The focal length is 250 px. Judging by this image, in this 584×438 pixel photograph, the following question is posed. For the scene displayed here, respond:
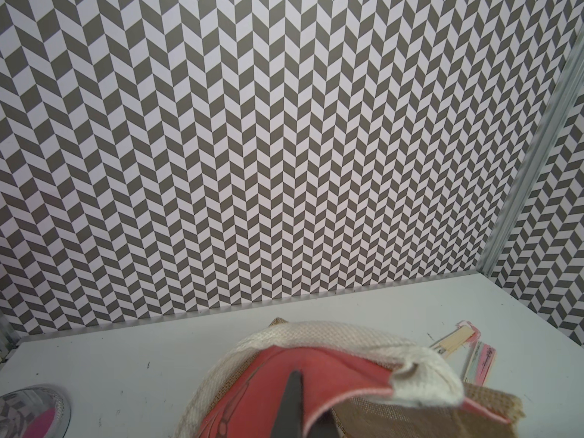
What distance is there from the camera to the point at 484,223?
687mm

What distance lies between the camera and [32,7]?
12.70 inches

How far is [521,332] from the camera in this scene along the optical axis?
0.554m

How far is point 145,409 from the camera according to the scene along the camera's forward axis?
1.218 feet

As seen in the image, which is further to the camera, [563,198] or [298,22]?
[563,198]

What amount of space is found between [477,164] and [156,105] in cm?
67.9

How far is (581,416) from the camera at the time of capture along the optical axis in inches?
15.65

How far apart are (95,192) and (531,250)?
1005mm

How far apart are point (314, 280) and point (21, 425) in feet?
1.780

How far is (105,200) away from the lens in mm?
425

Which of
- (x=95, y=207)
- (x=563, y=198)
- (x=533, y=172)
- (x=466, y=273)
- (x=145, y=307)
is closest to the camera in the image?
(x=95, y=207)

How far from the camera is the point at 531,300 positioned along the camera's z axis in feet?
2.193

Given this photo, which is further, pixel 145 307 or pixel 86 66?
pixel 145 307

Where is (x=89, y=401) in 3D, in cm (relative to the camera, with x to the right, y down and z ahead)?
(-32.6, 27.3, 37.8)

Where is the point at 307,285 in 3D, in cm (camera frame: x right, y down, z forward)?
(4.1, 15.8, 61.6)

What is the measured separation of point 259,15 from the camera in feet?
1.262

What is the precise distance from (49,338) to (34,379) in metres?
0.112

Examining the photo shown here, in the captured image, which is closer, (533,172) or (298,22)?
(298,22)

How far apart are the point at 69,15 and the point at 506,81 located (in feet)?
2.456

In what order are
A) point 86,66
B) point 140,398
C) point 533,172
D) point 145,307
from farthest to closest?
1. point 533,172
2. point 145,307
3. point 140,398
4. point 86,66

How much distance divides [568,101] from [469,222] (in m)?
0.305

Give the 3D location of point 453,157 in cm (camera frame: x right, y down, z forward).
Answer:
(36.2, -12.9, 57.6)

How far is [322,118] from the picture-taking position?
468mm
